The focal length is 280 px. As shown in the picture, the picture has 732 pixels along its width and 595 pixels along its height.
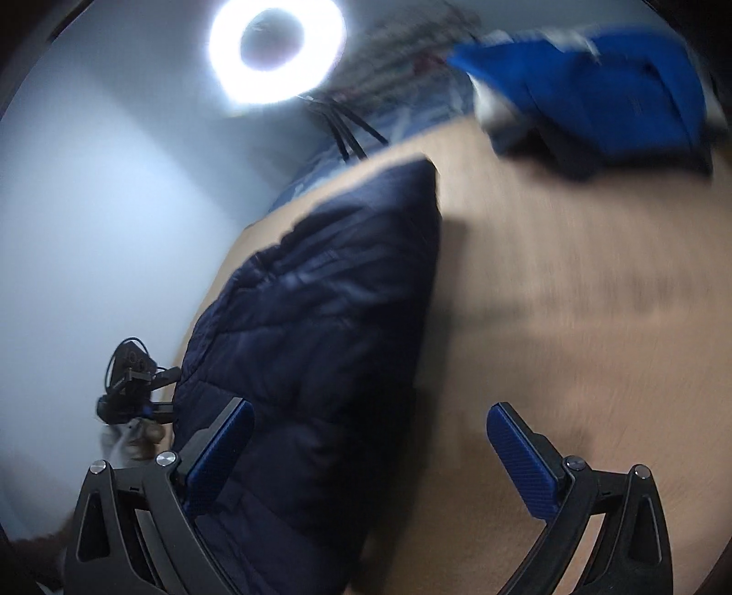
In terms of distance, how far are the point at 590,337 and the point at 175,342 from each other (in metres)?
0.67

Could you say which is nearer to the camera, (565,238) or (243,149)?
(565,238)

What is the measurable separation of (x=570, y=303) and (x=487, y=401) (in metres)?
0.08

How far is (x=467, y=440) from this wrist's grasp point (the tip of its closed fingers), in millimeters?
68

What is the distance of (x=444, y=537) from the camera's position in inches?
4.37

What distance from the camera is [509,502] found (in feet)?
0.34

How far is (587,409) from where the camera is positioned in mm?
102

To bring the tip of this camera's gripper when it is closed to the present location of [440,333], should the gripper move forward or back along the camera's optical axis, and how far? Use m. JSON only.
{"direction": "forward", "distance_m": 0.059}

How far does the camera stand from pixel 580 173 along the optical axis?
16.9 centimetres

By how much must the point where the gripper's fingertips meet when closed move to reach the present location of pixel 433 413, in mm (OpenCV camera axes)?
(42, 25, 32)

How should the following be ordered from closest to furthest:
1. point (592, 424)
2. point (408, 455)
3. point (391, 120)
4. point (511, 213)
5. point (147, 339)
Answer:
point (592, 424) < point (408, 455) < point (511, 213) < point (147, 339) < point (391, 120)

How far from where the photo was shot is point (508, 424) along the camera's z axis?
0.08 m

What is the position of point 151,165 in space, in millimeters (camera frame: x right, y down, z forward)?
(-528, -368, 482)

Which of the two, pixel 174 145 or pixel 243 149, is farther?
pixel 243 149

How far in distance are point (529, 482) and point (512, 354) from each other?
0.304 ft

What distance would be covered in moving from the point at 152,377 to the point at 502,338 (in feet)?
1.19

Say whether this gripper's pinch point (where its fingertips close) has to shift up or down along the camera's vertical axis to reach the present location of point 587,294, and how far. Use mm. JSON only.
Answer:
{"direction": "up", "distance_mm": 48}

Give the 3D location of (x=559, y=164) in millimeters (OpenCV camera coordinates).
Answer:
(184, -140, 188)

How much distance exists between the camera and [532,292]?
0.512 ft

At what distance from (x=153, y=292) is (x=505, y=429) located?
0.65 meters

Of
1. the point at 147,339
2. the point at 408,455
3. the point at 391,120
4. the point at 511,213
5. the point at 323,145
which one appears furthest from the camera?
the point at 323,145

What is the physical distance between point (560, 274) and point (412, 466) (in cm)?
15.2

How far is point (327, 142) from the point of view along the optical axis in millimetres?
916

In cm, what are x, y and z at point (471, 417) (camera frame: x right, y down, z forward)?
(6.1, 5.9, 14.4)

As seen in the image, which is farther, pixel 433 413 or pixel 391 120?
pixel 391 120

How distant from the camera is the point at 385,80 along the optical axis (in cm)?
81.0

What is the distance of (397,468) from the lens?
155 mm
